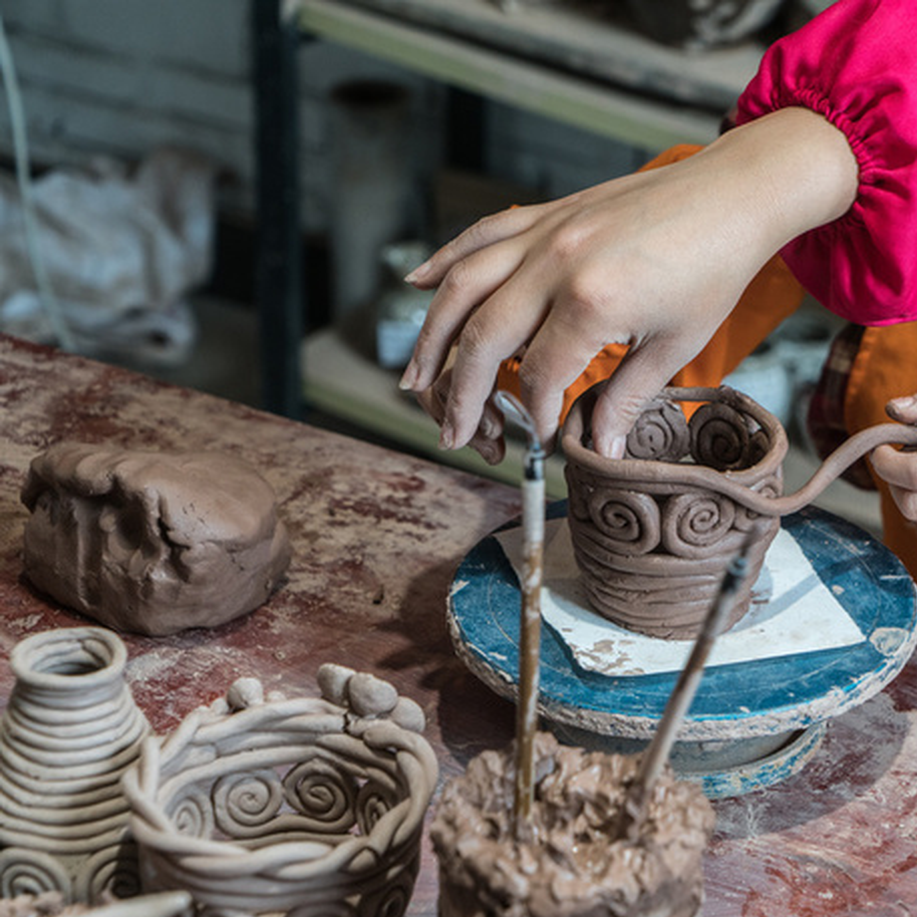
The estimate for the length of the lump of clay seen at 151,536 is 10 centimeters.
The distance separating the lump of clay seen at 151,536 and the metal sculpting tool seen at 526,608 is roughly 24 centimeters.
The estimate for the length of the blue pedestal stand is 15 centimeters.
